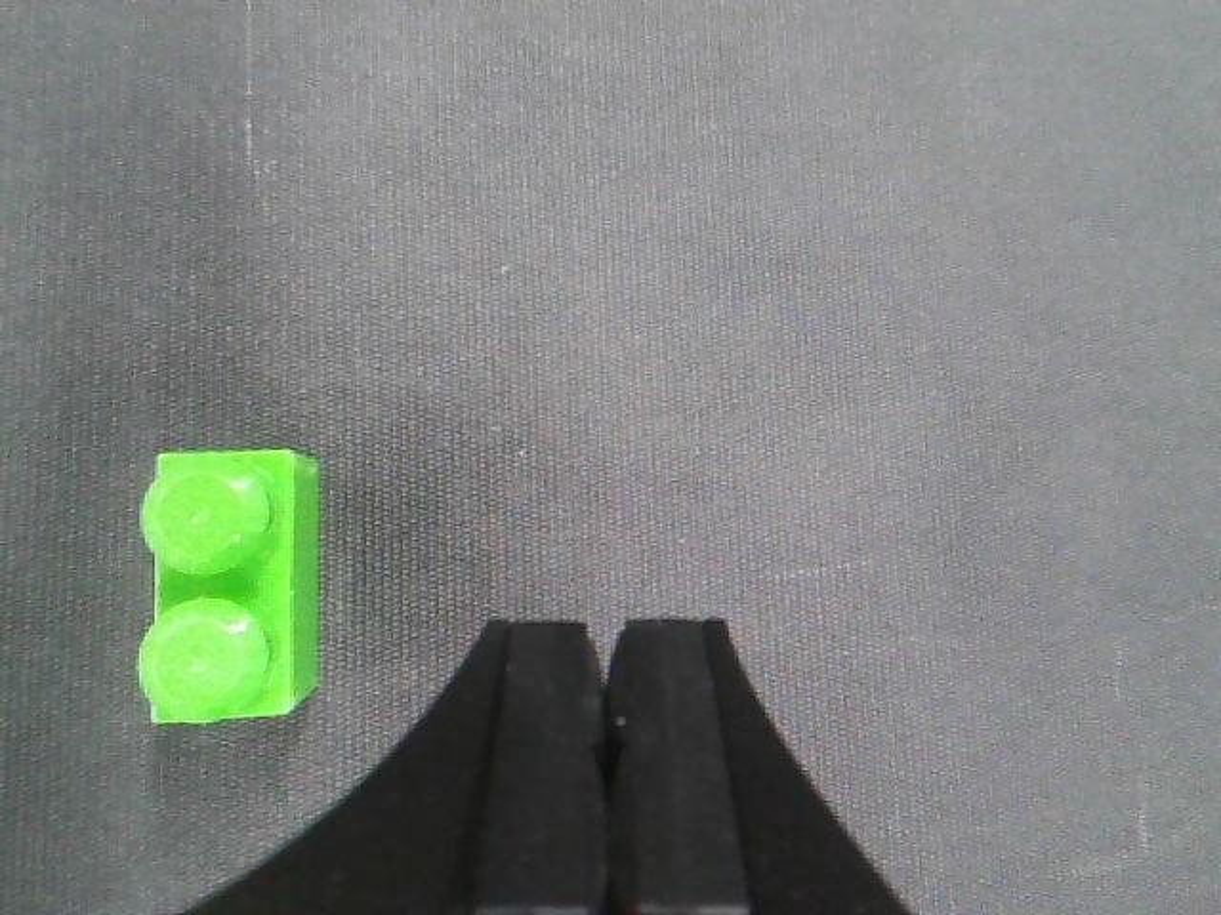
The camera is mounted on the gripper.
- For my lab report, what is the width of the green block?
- Approx. 3.9 cm.
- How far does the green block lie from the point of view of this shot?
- Approx. 21.1 cm.
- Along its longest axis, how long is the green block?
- Approx. 5.9 cm.
